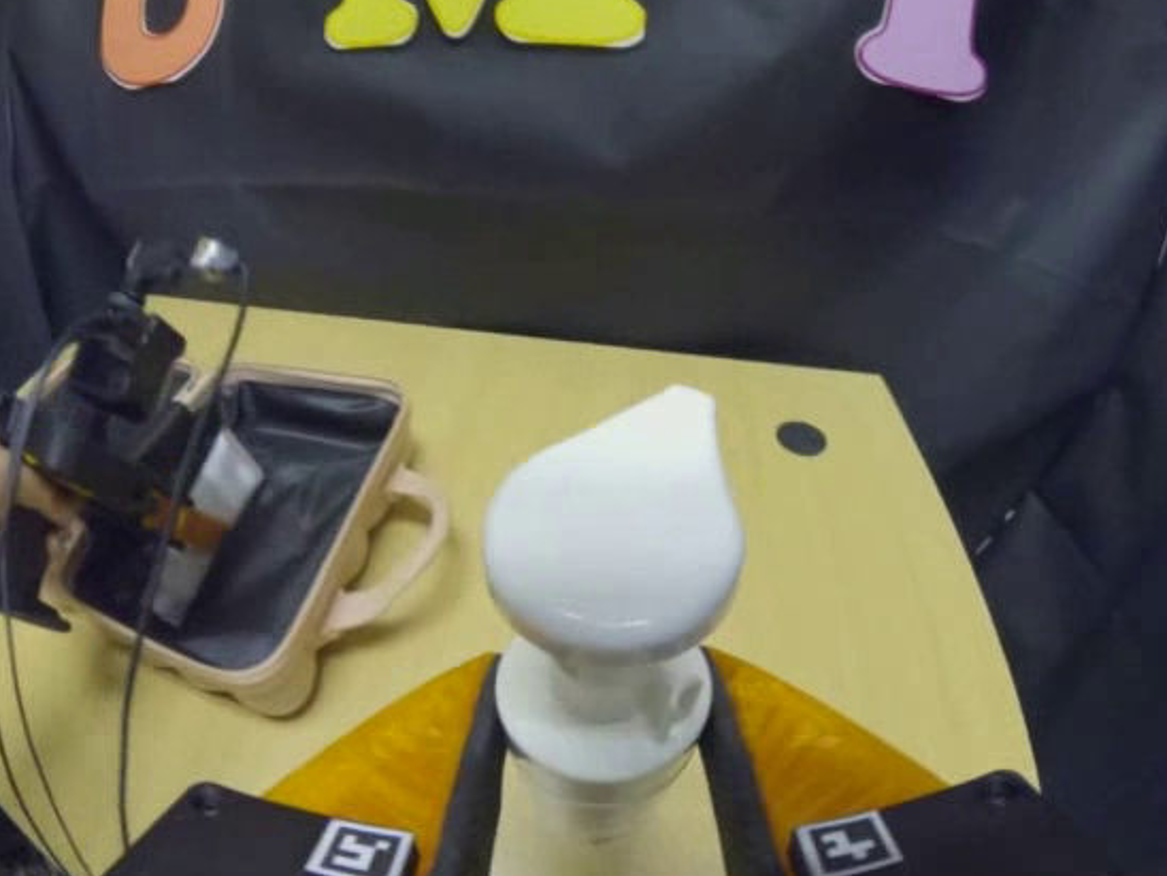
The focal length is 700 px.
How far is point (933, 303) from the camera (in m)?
0.750
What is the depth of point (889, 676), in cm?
42.5
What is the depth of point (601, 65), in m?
0.610
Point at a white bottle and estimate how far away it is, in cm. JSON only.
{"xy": [610, 521], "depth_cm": 8.7}
